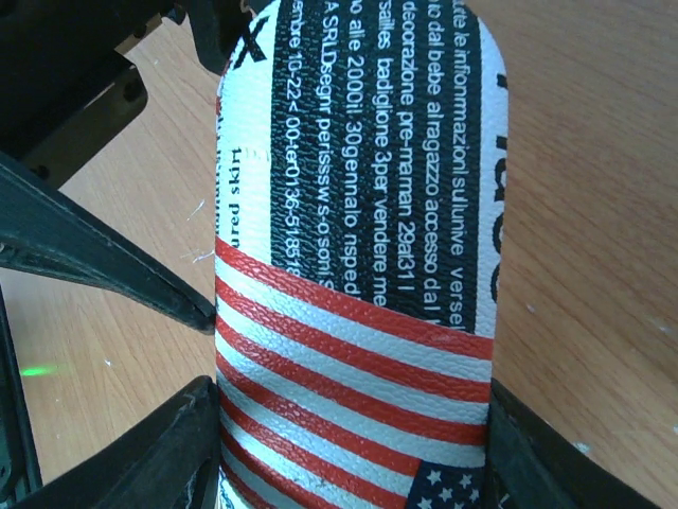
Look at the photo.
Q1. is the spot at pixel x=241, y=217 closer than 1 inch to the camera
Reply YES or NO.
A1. NO.

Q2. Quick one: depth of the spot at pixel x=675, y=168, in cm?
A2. Roughly 11.9 centimetres.

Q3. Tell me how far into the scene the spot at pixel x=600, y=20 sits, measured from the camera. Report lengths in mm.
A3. Looks like 134 millimetres.

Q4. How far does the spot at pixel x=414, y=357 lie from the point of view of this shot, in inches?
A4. Roughly 2.9 inches.

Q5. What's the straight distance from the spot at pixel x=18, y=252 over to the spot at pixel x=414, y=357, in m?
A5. It's about 0.108 metres.

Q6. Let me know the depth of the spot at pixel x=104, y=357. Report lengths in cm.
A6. The spot at pixel x=104, y=357 sits about 29.9 centimetres away.

